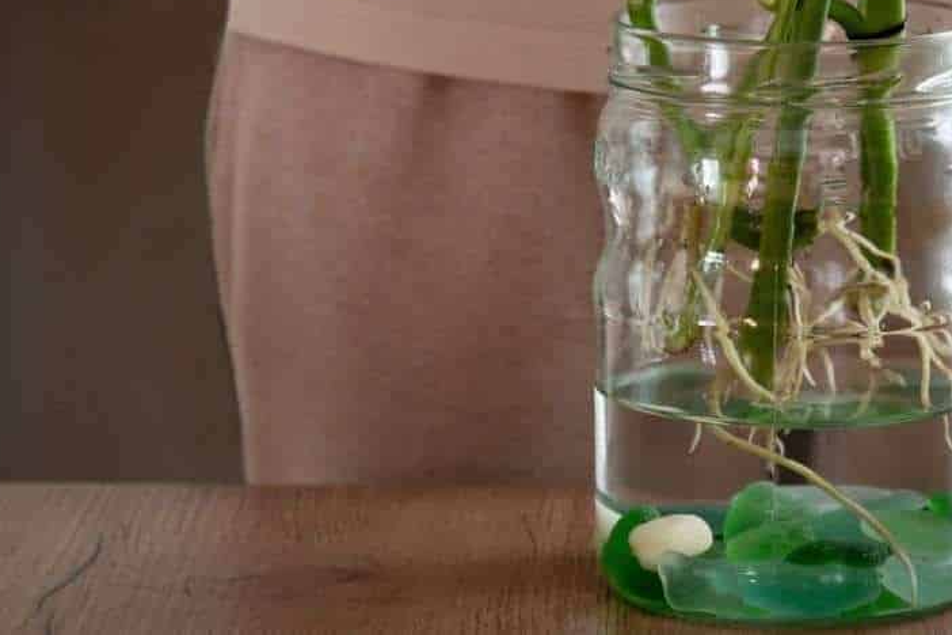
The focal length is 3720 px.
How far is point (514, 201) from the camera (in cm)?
126.3
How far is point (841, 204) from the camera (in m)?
0.994
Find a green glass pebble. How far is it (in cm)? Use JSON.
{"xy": [808, 504], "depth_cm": 100.2}
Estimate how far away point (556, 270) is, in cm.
126.6
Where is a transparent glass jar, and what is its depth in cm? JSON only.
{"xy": [806, 352], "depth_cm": 99.2}
